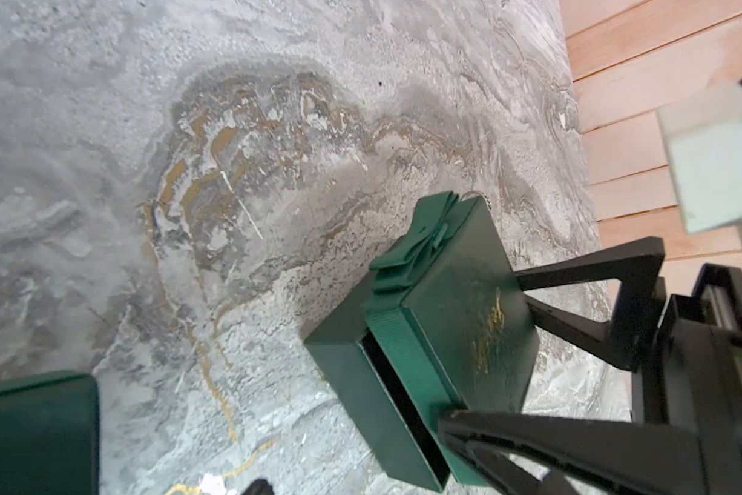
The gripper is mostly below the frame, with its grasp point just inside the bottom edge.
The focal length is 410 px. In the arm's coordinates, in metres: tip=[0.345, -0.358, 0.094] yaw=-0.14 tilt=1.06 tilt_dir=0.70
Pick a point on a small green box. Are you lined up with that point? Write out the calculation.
Small green box: pixel (428, 342)
Going straight down, the gripper lands at: (242, 451)
Error right in the image ≈ 0.028 m
Error up in the image ≈ 0.034 m
Image right, in the arm's axes = (cos(yaw), sin(yaw)) = (cos(-0.14), sin(-0.14)) = (0.990, -0.140)
Image up, in the arm's axes = (-sin(yaw), cos(yaw)) = (0.140, 0.990)
Move = error right × image right + error up × image up = 0.028 × (0.990, -0.140) + 0.034 × (0.140, 0.990) = (0.032, 0.030) m
Goal = tip + move = (0.345, -0.358) + (0.032, 0.030) = (0.377, -0.328) m
Distance to move = √(0.032² + 0.030²) = 0.044 m
Lined up (within 0.02 m)? 0.044 ≥ 0.02, so no
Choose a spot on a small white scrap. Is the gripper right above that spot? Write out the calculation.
Small white scrap: pixel (214, 489)
Going straight down, the gripper lands at: (242, 451)
Error right in the image ≈ -0.009 m
Error up in the image ≈ -0.009 m
Image right, in the arm's axes = (cos(yaw), sin(yaw)) = (cos(-0.14), sin(-0.14)) = (0.990, -0.140)
Image up, in the arm's axes = (-sin(yaw), cos(yaw)) = (0.140, 0.990)
Move = error right × image right + error up × image up = -0.009 × (0.990, -0.140) + (-0.009) × (0.140, 0.990) = (-0.010, -0.008) m
Goal = tip + move = (0.345, -0.358) + (-0.010, -0.008) = (0.335, -0.366) m
Distance to move = √((-0.010)² + (-0.008)²) = 0.013 m
Lined up (within 0.02 m)? 0.013 < 0.02, so yes
